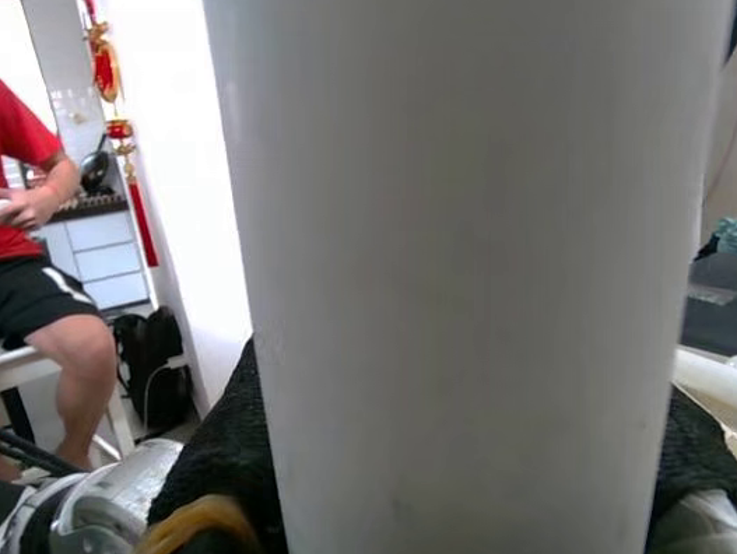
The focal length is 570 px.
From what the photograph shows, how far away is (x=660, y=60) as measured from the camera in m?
0.045

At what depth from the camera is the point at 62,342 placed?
3.830ft

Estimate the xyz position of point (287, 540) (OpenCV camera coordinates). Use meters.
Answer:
(-0.009, 0.028, 0.060)

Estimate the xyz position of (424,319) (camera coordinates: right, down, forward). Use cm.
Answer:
(0.5, 0.4, 5.0)

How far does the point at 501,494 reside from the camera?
2.05 inches

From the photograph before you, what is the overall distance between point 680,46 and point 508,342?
0.028 metres

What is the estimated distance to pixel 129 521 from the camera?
0.253 meters

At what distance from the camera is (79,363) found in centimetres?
117.3

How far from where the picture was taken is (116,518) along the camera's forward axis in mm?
255

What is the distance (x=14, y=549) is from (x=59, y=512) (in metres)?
0.030

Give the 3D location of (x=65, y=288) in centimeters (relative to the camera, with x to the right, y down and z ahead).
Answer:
(-67.4, 2.7, 126.2)

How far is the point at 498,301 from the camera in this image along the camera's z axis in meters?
0.049

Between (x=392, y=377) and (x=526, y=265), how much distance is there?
0.016 m

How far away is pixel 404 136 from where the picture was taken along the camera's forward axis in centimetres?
4.6

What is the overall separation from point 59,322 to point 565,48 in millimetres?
1321

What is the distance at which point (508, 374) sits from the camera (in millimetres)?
51

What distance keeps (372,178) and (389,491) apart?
0.095 feet
